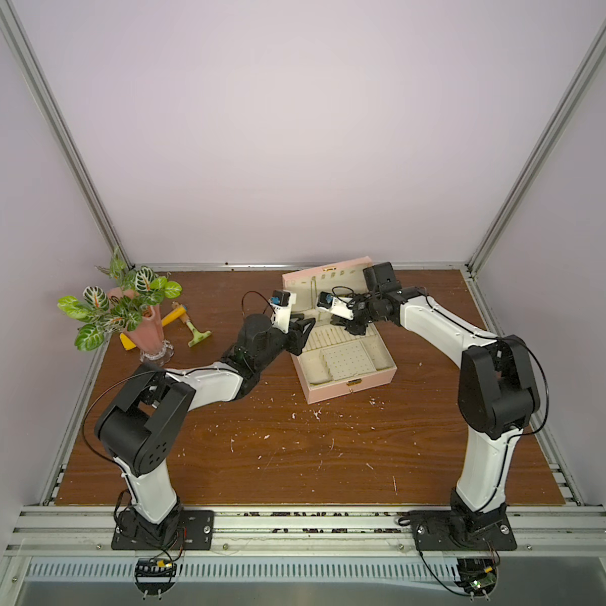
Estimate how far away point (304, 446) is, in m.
0.867
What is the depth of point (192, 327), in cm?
107.3
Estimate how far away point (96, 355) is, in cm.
108.6
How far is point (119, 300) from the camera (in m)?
0.883
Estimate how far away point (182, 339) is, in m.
1.058
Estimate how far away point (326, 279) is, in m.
0.924
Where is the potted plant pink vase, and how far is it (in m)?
(130, 304), 0.871 m
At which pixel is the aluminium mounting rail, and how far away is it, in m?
(368, 535), 0.754 m
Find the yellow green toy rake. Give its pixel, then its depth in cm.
(198, 335), 106.6 cm
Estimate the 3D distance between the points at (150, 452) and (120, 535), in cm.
42.1
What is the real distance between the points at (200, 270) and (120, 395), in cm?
77.5
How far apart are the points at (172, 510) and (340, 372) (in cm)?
46.5
